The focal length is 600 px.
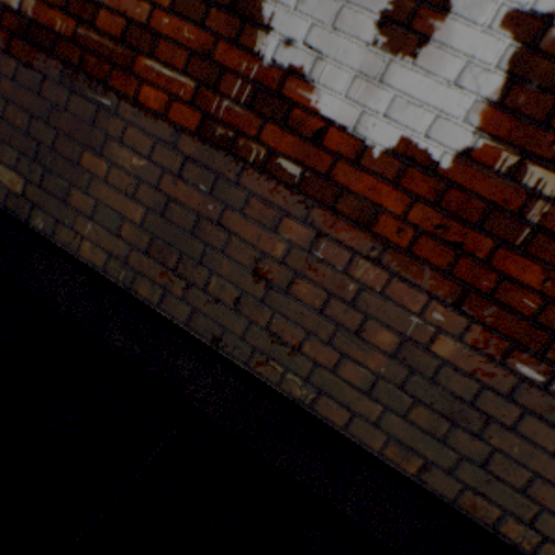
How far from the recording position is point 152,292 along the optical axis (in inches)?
102

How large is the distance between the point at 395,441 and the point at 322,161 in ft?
3.63

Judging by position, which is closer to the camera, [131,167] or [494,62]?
[494,62]

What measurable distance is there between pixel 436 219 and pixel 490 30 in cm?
61

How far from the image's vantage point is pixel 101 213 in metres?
2.60

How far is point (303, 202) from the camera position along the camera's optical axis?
2.32 metres

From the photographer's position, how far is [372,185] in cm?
223

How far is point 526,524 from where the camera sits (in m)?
2.25

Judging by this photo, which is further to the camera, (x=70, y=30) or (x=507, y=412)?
(x=70, y=30)

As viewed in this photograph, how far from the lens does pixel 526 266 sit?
2125 mm

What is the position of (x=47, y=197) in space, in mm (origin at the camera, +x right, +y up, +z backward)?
(-1068, 372, -2680)

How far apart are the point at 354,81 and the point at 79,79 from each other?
3.86 ft

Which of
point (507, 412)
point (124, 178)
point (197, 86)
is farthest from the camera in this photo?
point (124, 178)

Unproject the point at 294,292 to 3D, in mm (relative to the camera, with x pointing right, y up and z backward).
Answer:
(56, -61, -2387)

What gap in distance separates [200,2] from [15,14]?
0.90 metres

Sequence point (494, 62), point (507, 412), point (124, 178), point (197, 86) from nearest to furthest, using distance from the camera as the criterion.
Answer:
point (494, 62)
point (507, 412)
point (197, 86)
point (124, 178)

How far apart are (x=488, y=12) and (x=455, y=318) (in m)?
1.01

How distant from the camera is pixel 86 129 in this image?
256 centimetres

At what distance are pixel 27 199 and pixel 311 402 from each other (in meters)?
1.60

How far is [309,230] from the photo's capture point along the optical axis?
7.65ft

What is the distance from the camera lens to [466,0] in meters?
2.06

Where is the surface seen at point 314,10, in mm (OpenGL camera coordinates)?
(120, 944, -2204)
